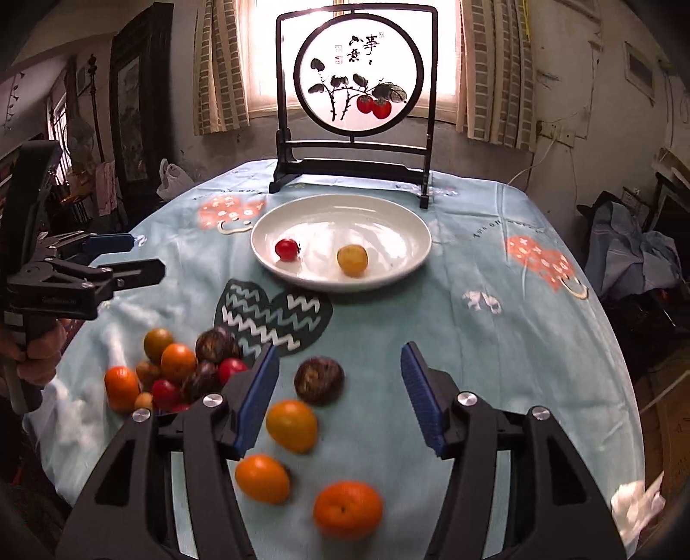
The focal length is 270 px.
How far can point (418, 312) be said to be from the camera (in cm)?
28.6

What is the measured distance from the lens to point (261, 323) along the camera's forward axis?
279 mm

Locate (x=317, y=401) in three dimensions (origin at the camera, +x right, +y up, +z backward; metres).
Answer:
(-0.020, -0.097, -0.199)

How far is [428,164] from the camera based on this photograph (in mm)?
513

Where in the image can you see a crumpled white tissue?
(639, 504)

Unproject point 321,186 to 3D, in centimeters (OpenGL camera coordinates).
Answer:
(-4.6, 22.0, -58.9)

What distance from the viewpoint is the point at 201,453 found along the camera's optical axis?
5.0 centimetres

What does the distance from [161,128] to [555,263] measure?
193.4 centimetres

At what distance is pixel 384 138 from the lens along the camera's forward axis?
1060 millimetres

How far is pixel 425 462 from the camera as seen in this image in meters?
0.16

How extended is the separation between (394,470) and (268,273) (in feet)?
0.89

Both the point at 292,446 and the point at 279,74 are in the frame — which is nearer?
the point at 292,446

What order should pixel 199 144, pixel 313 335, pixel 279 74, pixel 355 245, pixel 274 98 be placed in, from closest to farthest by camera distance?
pixel 313 335, pixel 355 245, pixel 279 74, pixel 274 98, pixel 199 144

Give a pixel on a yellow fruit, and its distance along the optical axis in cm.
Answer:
(352, 260), 30.5 cm

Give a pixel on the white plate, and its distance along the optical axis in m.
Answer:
[388,228], 0.423 m

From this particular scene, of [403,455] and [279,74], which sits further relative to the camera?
[279,74]

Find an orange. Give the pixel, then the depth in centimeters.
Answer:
[291,424], 16.5 centimeters

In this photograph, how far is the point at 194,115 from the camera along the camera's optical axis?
3.295 feet

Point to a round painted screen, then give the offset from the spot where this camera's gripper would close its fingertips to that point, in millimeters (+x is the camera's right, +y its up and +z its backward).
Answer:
(358, 74), offset (34, 472, -304)

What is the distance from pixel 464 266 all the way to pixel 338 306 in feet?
0.59

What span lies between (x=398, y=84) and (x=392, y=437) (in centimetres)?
57.0

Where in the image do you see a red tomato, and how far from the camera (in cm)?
(287, 250), 34.2 cm

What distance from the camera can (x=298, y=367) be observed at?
23.7 centimetres
